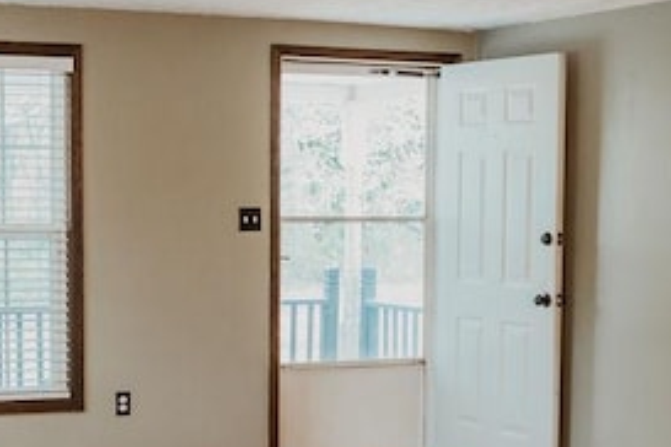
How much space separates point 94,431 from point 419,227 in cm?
194

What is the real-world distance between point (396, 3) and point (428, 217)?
135 centimetres

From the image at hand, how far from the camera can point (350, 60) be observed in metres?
6.92

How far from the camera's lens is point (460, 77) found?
271 inches

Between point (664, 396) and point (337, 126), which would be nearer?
point (664, 396)

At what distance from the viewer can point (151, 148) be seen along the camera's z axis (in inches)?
258

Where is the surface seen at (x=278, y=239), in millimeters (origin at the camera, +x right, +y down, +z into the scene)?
(-272, 78, 6809)

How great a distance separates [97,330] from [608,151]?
2.44m

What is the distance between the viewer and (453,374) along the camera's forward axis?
701cm

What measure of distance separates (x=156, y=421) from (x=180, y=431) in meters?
0.13

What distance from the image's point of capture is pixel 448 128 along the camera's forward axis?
700 centimetres

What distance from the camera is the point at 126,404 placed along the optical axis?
6523 millimetres

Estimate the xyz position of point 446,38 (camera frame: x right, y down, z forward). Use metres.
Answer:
(0.55, -0.92, 7.14)

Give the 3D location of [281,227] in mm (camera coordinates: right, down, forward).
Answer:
(-264, 19, 6889)

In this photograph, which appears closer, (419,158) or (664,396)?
(664,396)

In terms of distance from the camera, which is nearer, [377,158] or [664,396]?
[664,396]

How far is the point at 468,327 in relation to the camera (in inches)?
272

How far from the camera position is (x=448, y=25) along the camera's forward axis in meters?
6.96

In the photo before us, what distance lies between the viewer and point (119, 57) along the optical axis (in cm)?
649

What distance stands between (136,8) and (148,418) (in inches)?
74.1

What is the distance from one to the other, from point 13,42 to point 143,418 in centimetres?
181
